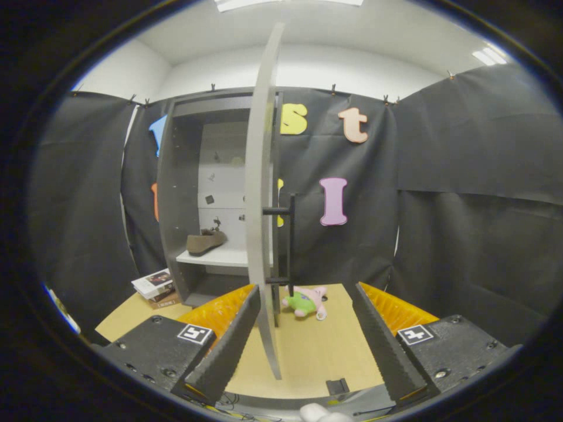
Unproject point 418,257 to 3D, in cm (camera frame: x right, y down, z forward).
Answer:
(79.7, 31.5, 86.6)

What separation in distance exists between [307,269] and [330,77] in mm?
1499

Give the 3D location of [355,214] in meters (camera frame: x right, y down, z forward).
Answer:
(0.431, 0.025, 1.054)

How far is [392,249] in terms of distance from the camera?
1.06m

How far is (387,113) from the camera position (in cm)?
95.5

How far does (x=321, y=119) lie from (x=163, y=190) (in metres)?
0.97

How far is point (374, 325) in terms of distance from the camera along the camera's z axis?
8.5cm

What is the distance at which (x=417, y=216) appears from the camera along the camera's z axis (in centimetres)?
88.8

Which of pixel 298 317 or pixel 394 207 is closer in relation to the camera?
pixel 298 317

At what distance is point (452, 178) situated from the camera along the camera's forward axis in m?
0.64

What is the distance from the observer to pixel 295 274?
1.09 m

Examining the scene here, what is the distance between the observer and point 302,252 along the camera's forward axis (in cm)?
107.6

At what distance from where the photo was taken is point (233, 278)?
82.9cm

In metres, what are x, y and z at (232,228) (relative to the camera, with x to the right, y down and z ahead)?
(-0.224, 0.092, 0.836)

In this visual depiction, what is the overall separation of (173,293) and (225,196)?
2.066ft

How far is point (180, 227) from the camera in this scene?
68.5cm

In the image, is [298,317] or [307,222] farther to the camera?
[307,222]

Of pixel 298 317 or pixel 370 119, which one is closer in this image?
pixel 298 317

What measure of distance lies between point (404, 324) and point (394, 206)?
3.778 ft

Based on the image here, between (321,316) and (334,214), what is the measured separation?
0.64 meters

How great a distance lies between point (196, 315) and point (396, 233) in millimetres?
1235
